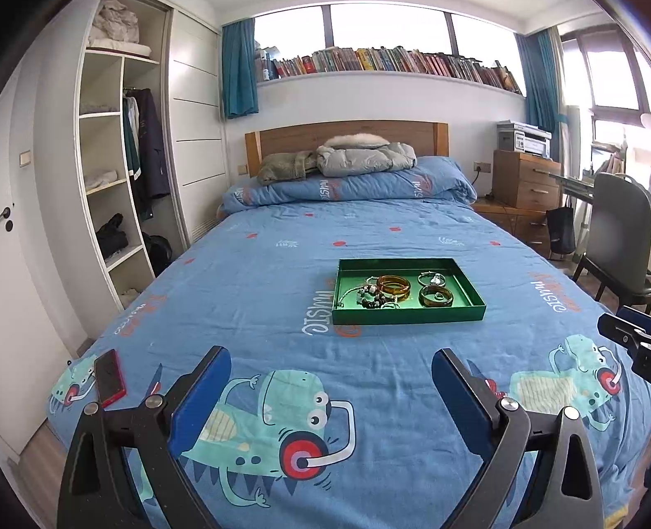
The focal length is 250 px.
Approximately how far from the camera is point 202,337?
18.17 inches

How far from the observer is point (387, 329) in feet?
1.432

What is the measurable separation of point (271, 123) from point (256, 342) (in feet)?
6.113

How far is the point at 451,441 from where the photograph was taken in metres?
0.234

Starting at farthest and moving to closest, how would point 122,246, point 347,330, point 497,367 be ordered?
1. point 122,246
2. point 347,330
3. point 497,367

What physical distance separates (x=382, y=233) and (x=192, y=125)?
1.483 metres

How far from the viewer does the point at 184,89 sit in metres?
1.210

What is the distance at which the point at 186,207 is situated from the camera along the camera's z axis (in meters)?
1.429

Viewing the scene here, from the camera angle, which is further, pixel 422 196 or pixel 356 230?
pixel 422 196

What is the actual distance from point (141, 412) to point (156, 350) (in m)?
0.498

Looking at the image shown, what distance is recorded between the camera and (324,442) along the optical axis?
0.266 meters

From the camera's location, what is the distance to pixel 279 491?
0.204 metres

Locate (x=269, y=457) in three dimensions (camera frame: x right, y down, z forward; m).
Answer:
(-0.073, 0.242, 0.248)

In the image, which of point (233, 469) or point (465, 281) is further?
point (465, 281)

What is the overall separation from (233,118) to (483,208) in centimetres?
204.7

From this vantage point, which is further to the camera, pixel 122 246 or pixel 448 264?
pixel 122 246

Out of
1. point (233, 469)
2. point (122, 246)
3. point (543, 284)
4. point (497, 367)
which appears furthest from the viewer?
point (122, 246)

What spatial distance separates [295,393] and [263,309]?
233 mm

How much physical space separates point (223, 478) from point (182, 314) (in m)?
0.417

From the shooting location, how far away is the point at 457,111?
1.566 meters

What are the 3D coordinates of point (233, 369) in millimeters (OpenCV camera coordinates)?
(-156, 175, 382)

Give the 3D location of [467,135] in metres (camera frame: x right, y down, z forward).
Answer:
(1.143, -1.066, 1.637)

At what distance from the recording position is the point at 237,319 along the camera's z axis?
50.6 centimetres
